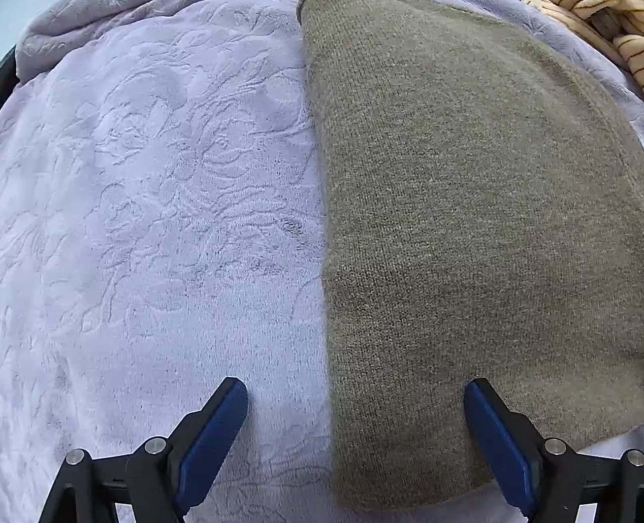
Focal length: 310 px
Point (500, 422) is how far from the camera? 0.078 m
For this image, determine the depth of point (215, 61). 0.196 m
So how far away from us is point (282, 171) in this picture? 0.168 m
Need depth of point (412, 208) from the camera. 0.127 m
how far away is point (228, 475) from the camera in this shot 0.125 m
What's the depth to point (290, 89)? 0.186 m
